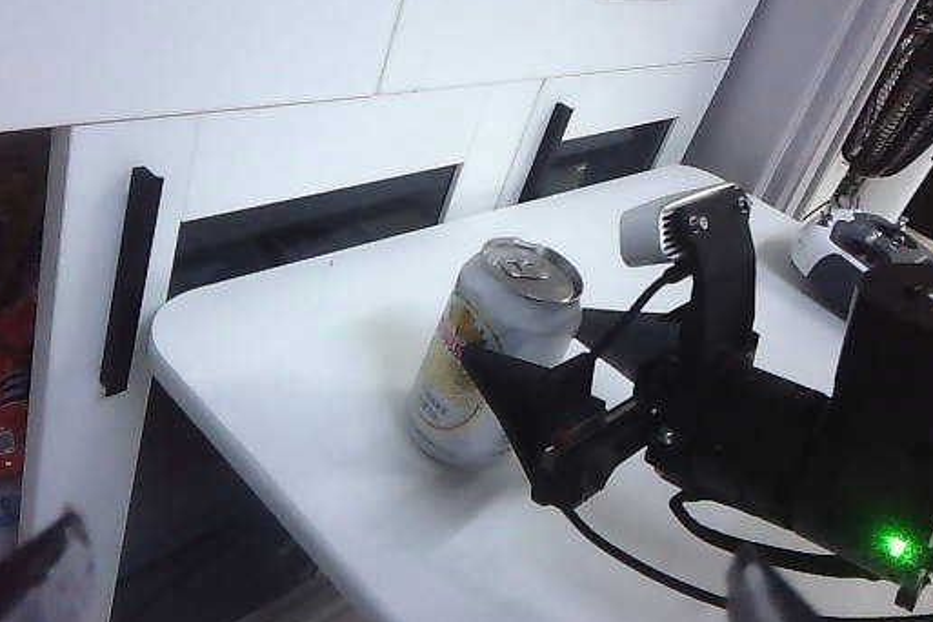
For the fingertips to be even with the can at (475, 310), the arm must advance 10.1 inches.
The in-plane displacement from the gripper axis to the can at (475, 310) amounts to 0.2 inches to the right and 5.7 inches down.
